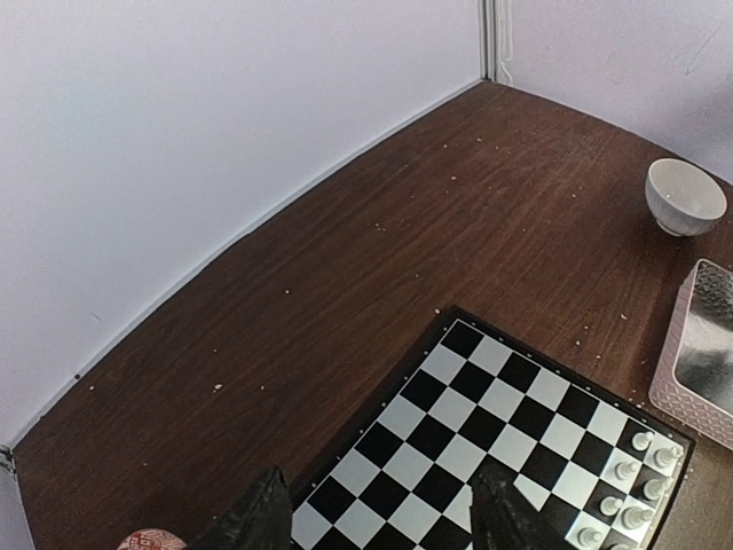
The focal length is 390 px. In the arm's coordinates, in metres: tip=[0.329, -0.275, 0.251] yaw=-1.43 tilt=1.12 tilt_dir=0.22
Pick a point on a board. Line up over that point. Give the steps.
Board: pixel (477, 398)
Going straight down, the gripper lands at: (424, 529)
Offset right in the picture ≈ 0.051 m
Offset up in the picture ≈ 0.111 m
Picture right, in the arm's axes = (cos(yaw), sin(yaw)) = (cos(-1.43), sin(-1.43)) = (0.140, -0.990)
Picture up, in the arm's axes = (-sin(yaw), cos(yaw)) = (0.990, 0.140)
Move = offset right · picture right + offset up · picture up = 0.051 · (0.140, -0.990) + 0.111 · (0.990, 0.140) = (0.117, -0.035) m
Target = tip + move = (0.329, -0.275) + (0.117, -0.035) = (0.446, -0.310) m
Length of the move = √(0.117² + (-0.035)²) = 0.122 m
Already lined up (within 0.02 m)? 0.122 ≥ 0.02, so no
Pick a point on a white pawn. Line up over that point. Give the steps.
White pawn: pixel (635, 516)
Going straight down, the gripper lands at: (424, 529)
Offset right in the picture ≈ 0.175 m
Offset up in the picture ≈ -0.017 m (measured in the arm's xy plane; from this camera angle, the point appears above the landing spot)
Picture right, in the arm's axes = (cos(yaw), sin(yaw)) = (cos(-1.43), sin(-1.43)) = (0.140, -0.990)
Picture up, in the arm's axes = (-sin(yaw), cos(yaw)) = (0.990, 0.140)
Move = offset right · picture right + offset up · picture up = 0.175 · (0.140, -0.990) + (-0.017) · (0.990, 0.140) = (0.008, -0.176) m
Target = tip + move = (0.329, -0.275) + (0.008, -0.176) = (0.337, -0.451) m
Length of the move = √(0.008² + (-0.176)²) = 0.176 m
Already lined up (within 0.02 m)? 0.176 ≥ 0.02, so no
